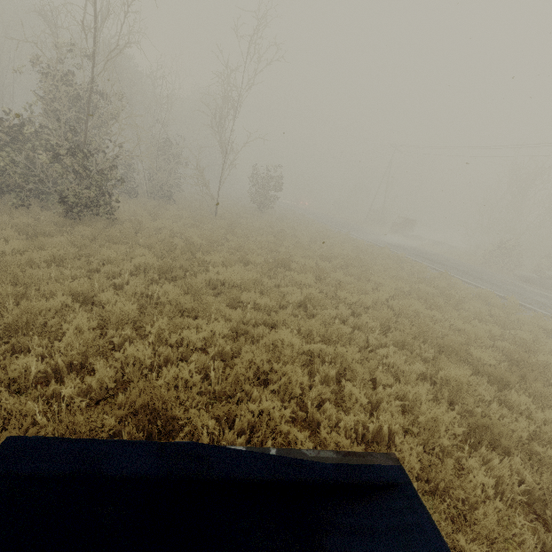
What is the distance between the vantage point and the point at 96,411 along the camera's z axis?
11.9 ft

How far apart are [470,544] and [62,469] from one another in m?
3.81

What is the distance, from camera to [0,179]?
11420mm

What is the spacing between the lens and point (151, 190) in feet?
70.5

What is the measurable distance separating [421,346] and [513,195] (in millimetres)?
29776

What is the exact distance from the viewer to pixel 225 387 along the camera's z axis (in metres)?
4.70

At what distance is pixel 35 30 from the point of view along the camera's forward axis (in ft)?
106

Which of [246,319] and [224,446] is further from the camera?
[246,319]

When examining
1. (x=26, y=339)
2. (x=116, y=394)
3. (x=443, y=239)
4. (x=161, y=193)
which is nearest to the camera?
(x=116, y=394)

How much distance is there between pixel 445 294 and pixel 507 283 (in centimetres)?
840

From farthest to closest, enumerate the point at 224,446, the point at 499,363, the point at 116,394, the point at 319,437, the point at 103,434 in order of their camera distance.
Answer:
the point at 499,363, the point at 116,394, the point at 319,437, the point at 103,434, the point at 224,446

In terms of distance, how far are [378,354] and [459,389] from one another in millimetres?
1613

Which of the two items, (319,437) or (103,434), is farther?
(319,437)

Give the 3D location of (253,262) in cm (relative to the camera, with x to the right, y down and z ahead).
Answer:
(-88, -55, 1111)

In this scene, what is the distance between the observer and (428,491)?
3765mm

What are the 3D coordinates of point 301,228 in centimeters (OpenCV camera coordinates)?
(200, -375, 2232)

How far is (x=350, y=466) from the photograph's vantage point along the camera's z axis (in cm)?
215

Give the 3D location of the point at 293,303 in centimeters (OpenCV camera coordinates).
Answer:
(50, 80, 818)

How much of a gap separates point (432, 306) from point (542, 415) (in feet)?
16.8

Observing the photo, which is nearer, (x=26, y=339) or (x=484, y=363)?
(x=26, y=339)

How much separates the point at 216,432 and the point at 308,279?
6712 mm

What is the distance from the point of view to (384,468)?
86.5 inches
